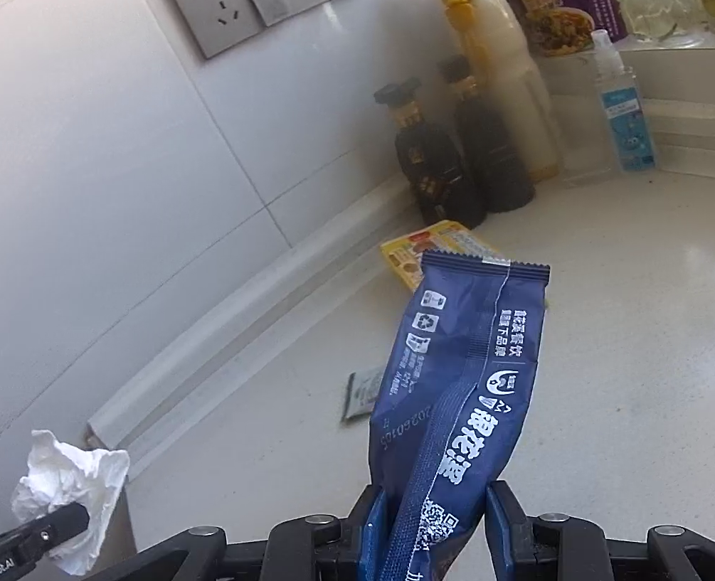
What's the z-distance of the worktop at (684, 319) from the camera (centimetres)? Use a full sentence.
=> The depth of the worktop at (684, 319) is 26.6cm.
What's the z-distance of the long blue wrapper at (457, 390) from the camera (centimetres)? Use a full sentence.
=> The depth of the long blue wrapper at (457, 390) is 12.0cm.
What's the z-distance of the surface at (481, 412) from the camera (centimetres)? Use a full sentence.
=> The depth of the surface at (481, 412) is 11.7cm.
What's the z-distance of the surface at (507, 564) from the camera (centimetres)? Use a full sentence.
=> The depth of the surface at (507, 564) is 8.2cm.
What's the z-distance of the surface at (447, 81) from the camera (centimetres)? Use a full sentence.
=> The depth of the surface at (447, 81) is 45.5cm.
